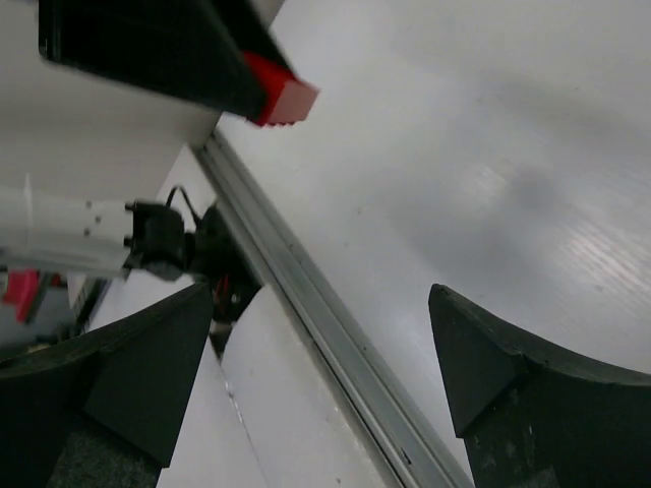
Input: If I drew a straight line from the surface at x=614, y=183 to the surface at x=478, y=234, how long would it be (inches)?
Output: 4.1
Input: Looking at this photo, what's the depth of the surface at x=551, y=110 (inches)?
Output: 12.6
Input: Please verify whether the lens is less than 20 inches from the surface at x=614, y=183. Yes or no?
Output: Yes
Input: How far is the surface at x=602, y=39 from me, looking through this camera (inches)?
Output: 12.1
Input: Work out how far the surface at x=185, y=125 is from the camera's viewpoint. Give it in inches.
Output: 29.0
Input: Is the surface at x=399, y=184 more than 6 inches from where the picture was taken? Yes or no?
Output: Yes
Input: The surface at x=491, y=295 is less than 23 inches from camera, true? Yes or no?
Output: Yes
